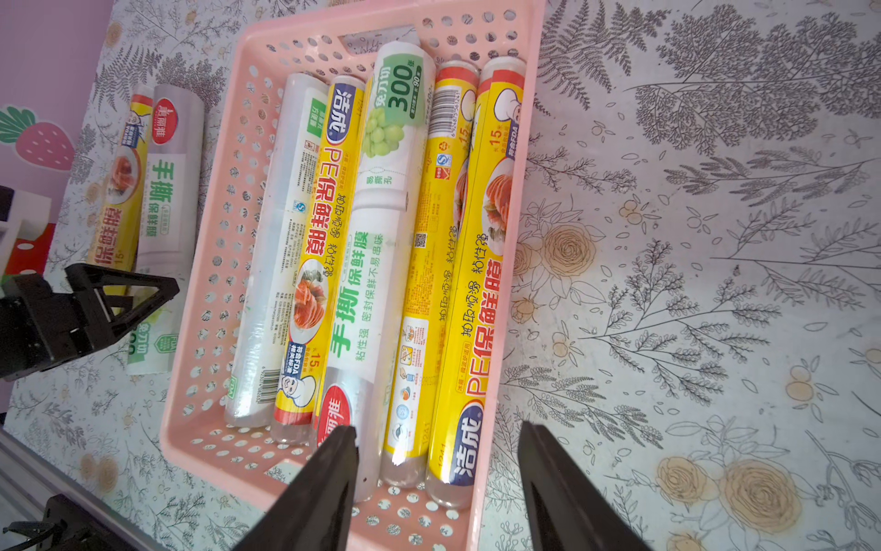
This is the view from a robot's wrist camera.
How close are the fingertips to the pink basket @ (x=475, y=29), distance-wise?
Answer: ~9.9 inches
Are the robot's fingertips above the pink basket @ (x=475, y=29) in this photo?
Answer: no
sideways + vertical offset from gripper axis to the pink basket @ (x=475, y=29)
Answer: right 1.1 inches / up 5.3 inches
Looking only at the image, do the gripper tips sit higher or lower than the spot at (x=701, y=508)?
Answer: higher
